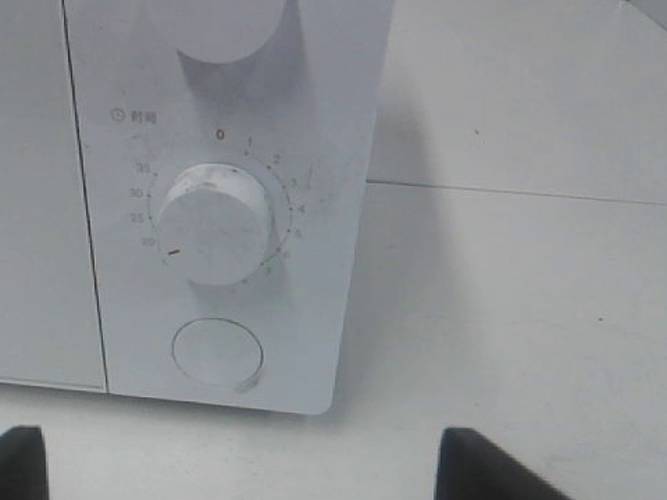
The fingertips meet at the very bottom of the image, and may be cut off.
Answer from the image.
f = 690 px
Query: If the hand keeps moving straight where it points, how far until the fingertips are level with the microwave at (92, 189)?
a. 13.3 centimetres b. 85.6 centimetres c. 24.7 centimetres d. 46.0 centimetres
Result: a. 13.3 centimetres
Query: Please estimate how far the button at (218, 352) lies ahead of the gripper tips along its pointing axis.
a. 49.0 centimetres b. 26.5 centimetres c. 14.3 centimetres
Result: c. 14.3 centimetres
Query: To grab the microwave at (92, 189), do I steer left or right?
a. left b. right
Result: a. left
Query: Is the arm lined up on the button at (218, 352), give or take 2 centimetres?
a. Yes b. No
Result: b. No
